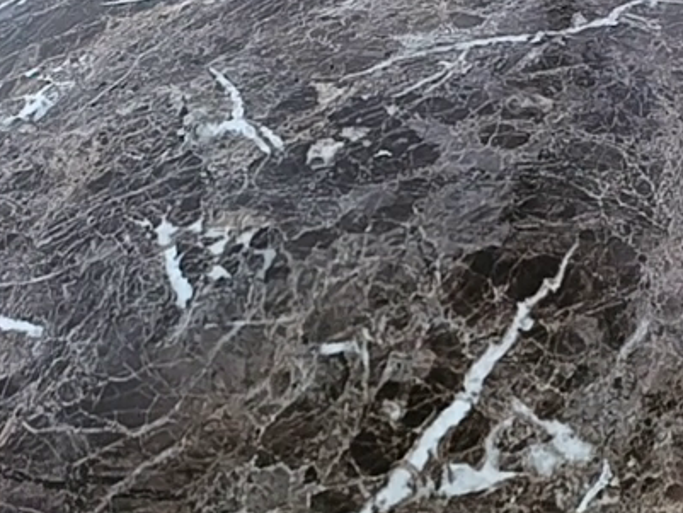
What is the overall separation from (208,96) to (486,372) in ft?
0.551

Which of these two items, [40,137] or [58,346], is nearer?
[58,346]

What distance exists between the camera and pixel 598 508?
0.137 metres

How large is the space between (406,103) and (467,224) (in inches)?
2.61

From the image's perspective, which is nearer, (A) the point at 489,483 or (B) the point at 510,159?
(A) the point at 489,483

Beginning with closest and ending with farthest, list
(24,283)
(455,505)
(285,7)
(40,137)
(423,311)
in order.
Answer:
(455,505) < (423,311) < (24,283) < (40,137) < (285,7)

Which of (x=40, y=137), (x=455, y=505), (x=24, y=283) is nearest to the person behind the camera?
(x=455, y=505)

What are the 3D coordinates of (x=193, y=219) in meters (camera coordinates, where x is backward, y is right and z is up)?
(-0.207, -0.054, 0.014)

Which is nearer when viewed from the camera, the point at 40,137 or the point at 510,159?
the point at 510,159

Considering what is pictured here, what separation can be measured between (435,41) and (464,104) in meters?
0.048

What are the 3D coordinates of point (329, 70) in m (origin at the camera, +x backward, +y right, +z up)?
(-0.251, -0.005, 0.082)

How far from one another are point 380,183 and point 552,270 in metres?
0.068

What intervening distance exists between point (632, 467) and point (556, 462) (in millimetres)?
23

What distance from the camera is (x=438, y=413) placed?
0.519 feet

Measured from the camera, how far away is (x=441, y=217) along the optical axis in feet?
0.649

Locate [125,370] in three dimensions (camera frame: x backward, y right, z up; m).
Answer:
(-0.174, -0.068, -0.036)

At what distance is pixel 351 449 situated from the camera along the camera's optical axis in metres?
0.154

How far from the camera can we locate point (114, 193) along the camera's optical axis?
0.720 feet

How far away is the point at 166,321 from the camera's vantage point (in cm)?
18.3

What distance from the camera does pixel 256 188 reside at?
213 mm

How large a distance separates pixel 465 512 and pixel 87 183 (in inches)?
7.41

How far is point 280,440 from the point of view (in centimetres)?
15.7

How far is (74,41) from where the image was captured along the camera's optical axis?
0.297m
